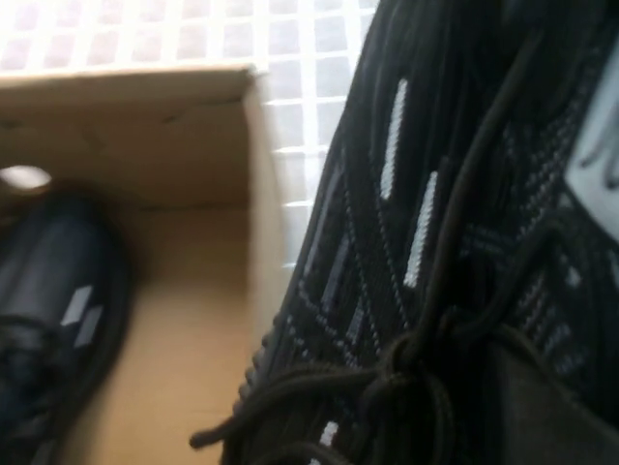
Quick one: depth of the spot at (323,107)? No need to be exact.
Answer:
That's 45 cm.
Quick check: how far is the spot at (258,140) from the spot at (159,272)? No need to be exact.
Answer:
Somewhere around 14 cm.
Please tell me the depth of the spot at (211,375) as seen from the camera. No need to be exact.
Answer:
The camera is 35 cm from the spot at (211,375).
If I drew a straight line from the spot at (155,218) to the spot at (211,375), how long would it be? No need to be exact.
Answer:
My estimate is 12 cm.
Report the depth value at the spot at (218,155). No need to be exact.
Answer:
It's 35 cm away.
